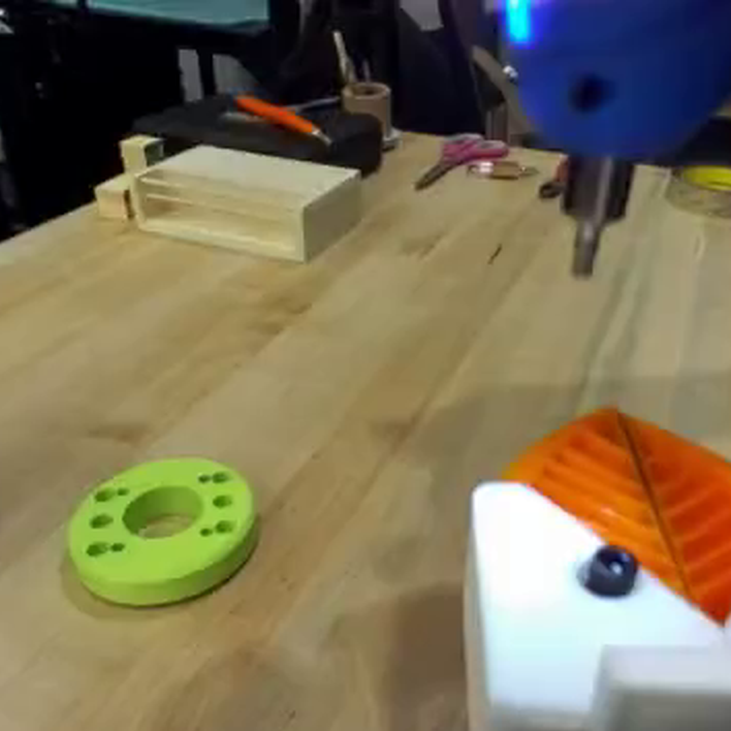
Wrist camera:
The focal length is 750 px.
Could you tell me how long the wooden box located at (234, 199) is in the real world? Tell me briefly.
0.211 m end to end.
